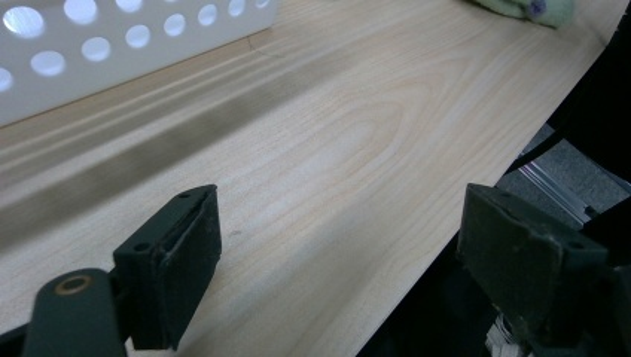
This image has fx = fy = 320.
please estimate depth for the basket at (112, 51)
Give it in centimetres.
11.5 centimetres
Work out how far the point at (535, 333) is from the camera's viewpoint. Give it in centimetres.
6.9 centimetres
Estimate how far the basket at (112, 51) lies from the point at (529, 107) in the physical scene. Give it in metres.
0.227 metres
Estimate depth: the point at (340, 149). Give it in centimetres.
14.6 centimetres
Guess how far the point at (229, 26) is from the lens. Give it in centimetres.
14.7 centimetres
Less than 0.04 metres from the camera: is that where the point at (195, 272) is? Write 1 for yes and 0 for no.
0
